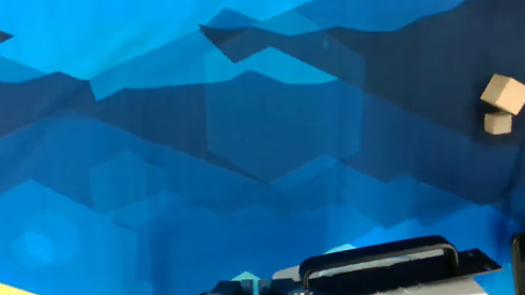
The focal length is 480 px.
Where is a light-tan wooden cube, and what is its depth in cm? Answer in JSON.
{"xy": [506, 93], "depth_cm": 50.6}
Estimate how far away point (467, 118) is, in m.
0.541
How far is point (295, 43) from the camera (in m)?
0.499
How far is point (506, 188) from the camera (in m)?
0.571
